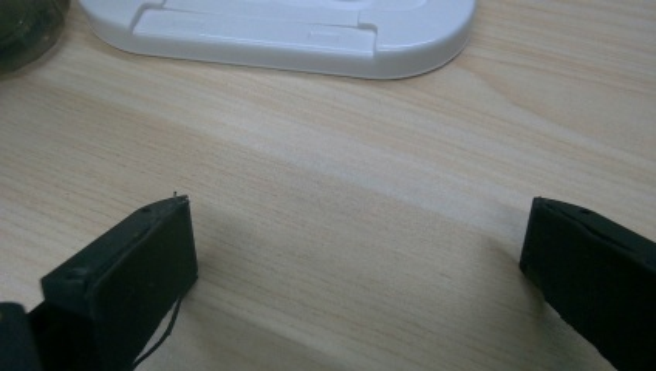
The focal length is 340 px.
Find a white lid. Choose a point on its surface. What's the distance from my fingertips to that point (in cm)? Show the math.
Where the fingertips would meet: pixel (354, 204), depth ≈ 11.2 cm
White lid: pixel (372, 39), depth ≈ 12.5 cm
Forward = object depth - fingertip depth = 12.5 - 11.2 = 1.3 cm
Right of the fingertips ≈ 0.8 cm
Down from the fingertips ≈ -6.1 cm
Total distance = √(forward² + right² + down²) = √(1.3² + 0.8² + (-6.1)²) = 6.3 cm
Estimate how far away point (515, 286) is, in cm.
9.5
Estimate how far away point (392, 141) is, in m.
0.118
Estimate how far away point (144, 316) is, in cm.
6.2
